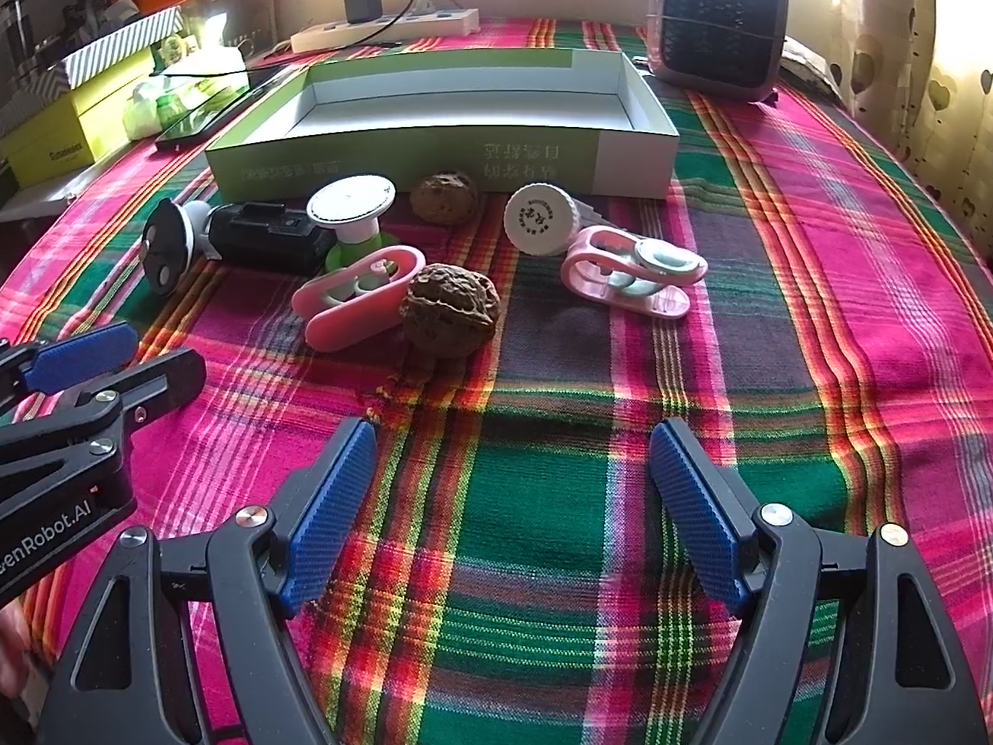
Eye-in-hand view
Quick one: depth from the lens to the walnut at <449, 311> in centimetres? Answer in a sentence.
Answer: In this image, the depth of the walnut at <449, 311> is roughly 12.7 centimeters.
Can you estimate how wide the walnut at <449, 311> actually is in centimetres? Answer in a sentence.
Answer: The walnut at <449, 311> measures 2.9 centimeters across.
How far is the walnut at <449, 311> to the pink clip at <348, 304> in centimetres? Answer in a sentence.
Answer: Between the walnut at <449, 311> and the pink clip at <348, 304>, the distance is 3.6 centimeters.
